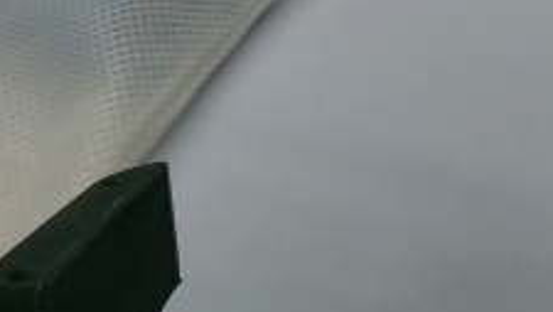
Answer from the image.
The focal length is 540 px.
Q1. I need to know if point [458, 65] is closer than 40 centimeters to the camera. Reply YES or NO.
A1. YES

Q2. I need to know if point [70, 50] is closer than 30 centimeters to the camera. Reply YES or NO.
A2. YES

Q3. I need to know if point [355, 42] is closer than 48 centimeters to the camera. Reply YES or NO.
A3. YES

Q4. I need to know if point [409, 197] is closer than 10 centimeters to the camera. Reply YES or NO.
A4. NO

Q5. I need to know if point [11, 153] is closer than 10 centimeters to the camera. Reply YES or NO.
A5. NO

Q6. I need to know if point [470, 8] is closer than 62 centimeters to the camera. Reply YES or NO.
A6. YES

